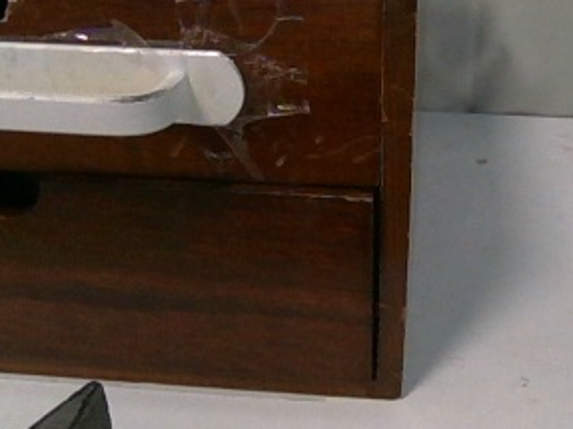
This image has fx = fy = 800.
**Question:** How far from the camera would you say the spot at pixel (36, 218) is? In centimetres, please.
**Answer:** 35 centimetres

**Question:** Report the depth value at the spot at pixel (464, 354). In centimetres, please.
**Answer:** 41 centimetres

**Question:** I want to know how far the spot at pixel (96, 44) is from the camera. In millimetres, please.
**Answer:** 308 millimetres

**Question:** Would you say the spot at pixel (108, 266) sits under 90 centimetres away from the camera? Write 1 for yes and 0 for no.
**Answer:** 1

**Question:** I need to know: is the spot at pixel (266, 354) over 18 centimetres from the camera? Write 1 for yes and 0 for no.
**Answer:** 1

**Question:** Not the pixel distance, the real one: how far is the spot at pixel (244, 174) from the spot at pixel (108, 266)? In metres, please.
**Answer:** 0.08 metres

